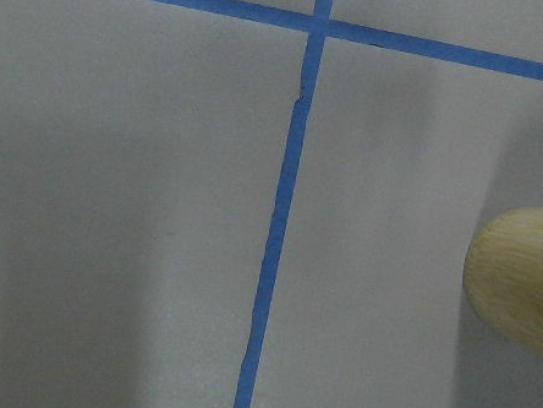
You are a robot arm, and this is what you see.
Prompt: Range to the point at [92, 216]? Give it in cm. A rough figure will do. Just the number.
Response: 33

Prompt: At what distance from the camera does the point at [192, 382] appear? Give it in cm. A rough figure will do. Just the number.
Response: 35

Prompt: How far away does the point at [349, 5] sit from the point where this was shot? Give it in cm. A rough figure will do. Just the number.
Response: 34

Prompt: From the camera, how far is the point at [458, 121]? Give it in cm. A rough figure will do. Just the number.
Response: 35

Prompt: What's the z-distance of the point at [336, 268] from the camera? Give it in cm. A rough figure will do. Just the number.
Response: 35

